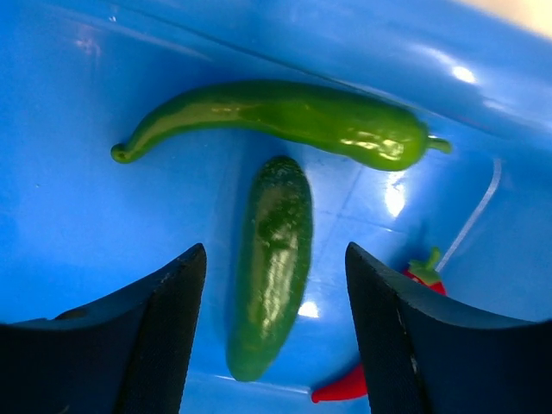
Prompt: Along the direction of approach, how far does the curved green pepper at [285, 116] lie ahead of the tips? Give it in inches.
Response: approximately 2.0 in

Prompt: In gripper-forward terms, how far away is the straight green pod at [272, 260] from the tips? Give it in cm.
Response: approximately 0.9 cm

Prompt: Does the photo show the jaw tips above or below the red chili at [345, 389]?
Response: above

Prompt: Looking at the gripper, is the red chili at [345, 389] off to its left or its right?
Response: right

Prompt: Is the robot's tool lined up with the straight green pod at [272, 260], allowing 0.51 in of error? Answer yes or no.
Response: no

